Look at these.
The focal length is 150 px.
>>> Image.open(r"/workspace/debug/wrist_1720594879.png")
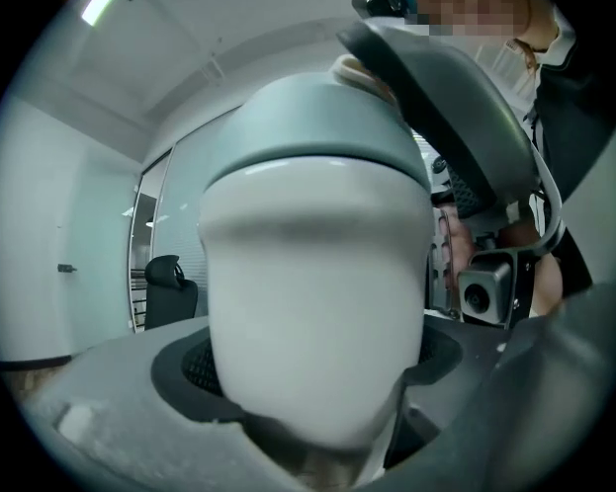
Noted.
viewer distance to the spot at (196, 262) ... 32.1 inches.
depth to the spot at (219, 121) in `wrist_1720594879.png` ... 38.2 inches.
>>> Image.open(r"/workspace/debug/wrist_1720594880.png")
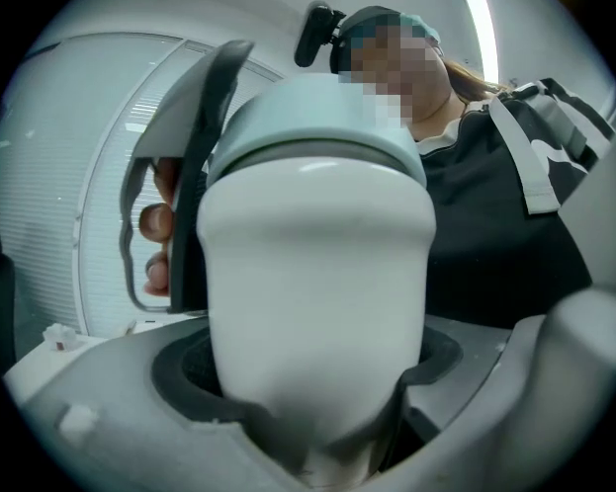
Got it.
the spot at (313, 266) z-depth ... 2.0 inches.
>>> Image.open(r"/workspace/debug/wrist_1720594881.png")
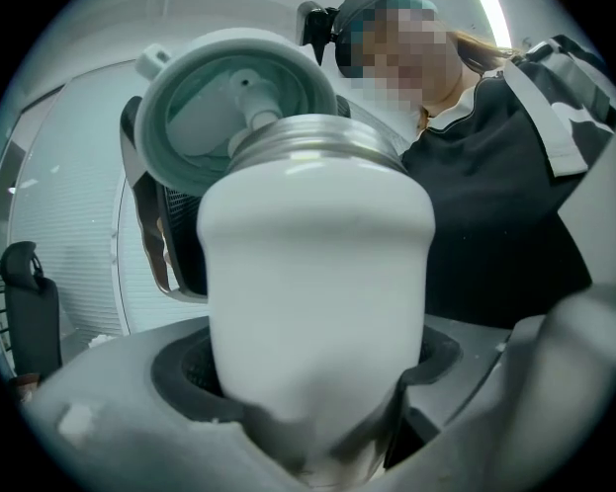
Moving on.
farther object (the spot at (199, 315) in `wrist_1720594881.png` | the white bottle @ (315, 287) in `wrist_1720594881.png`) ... The spot at (199, 315) in `wrist_1720594881.png`.
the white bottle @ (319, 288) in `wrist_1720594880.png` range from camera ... 2.0 inches.
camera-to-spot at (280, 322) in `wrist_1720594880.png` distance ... 2.0 inches.
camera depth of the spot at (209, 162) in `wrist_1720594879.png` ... 35.5 inches.
